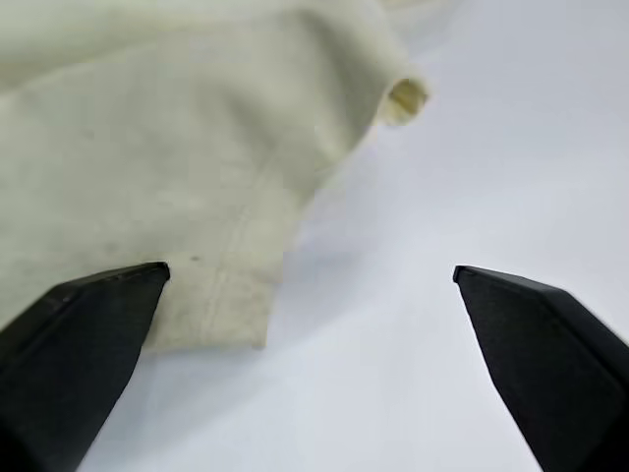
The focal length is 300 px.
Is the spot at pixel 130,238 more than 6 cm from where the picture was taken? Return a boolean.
true
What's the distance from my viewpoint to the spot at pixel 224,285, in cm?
approximately 11.0 cm
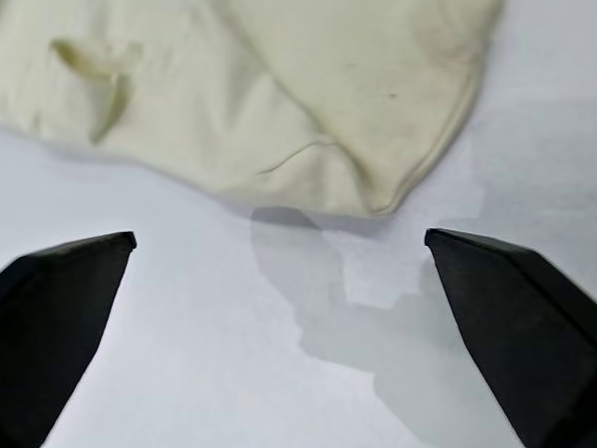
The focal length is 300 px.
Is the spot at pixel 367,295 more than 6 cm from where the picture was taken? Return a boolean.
true
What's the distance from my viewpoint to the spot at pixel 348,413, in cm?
approximately 12.6 cm
